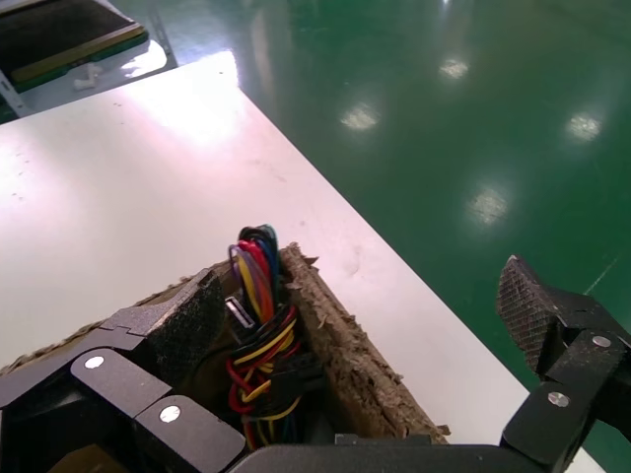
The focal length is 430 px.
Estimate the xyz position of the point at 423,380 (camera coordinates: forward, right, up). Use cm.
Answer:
(43.7, 11.2, -14.9)

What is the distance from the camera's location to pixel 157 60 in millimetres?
1467

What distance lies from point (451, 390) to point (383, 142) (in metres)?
1.502

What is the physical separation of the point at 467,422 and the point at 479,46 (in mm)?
2305

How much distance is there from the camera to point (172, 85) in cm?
86.7

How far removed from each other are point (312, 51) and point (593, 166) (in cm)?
151.1

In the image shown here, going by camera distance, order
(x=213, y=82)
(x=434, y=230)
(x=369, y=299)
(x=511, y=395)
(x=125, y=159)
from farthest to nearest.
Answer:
(x=434, y=230), (x=213, y=82), (x=125, y=159), (x=369, y=299), (x=511, y=395)

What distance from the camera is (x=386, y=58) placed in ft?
7.382

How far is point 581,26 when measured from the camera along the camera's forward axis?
2.316 metres

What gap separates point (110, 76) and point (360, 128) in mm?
984

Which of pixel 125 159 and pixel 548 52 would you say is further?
pixel 548 52

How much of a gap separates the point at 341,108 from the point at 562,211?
1.039m

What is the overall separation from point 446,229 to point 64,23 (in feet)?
5.138

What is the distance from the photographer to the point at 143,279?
56.2 cm

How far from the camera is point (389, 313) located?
492 millimetres

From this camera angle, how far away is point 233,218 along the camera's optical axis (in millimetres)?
620

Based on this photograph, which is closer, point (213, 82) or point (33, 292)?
point (33, 292)

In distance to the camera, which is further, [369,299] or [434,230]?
[434,230]

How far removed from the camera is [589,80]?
1.963 meters

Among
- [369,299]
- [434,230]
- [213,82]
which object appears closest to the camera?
[369,299]

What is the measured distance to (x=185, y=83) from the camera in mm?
868

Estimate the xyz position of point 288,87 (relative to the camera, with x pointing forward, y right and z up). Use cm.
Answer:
(215.0, -13.2, 74.2)

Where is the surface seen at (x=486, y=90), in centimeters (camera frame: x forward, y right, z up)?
(198.5, 80.2, 68.5)
